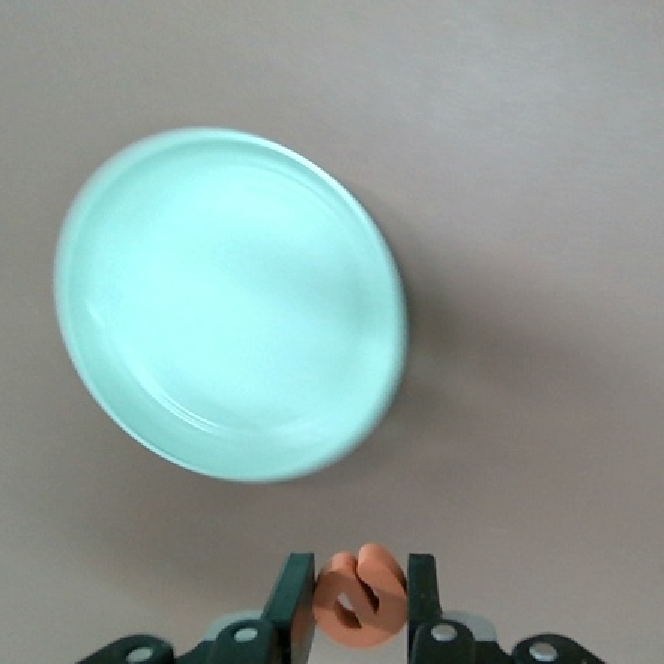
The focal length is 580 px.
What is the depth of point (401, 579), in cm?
15.2
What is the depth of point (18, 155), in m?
0.332
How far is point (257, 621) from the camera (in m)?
0.120
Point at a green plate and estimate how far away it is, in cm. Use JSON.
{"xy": [232, 316], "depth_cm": 34.4}
